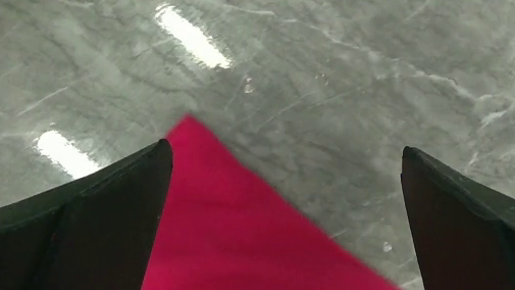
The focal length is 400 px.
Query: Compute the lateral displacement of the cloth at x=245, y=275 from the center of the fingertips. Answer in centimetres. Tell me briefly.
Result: The side-to-side move that centers the gripper on the cloth at x=245, y=275 is 3.0 cm left.
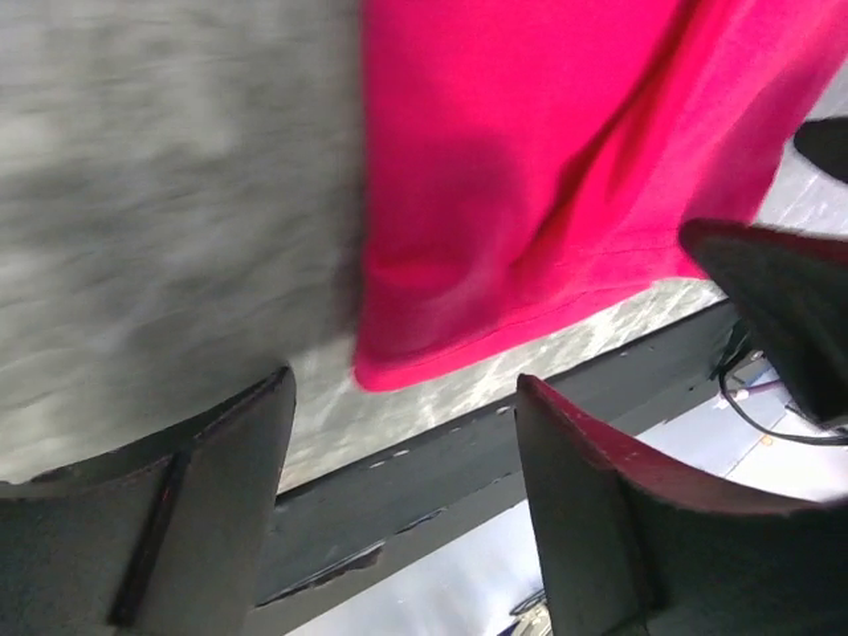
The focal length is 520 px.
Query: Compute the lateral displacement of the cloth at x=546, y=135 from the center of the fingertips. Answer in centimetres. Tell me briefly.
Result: The side-to-side move that centers the gripper on the cloth at x=546, y=135 is 3.7 cm right.
